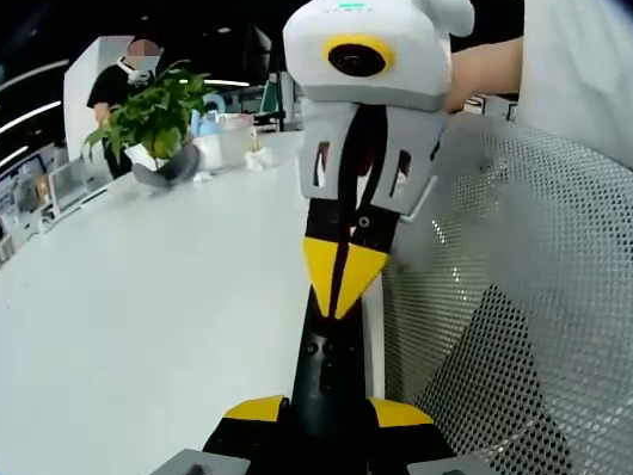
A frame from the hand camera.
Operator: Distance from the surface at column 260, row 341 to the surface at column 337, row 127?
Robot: 14.0 centimeters
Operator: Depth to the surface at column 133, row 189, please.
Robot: 59.4 centimeters
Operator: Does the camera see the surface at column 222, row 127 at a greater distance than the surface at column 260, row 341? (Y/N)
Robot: Y
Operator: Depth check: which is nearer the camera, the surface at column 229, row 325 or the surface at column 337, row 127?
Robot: the surface at column 337, row 127
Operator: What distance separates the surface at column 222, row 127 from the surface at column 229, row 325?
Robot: 51.2 centimeters
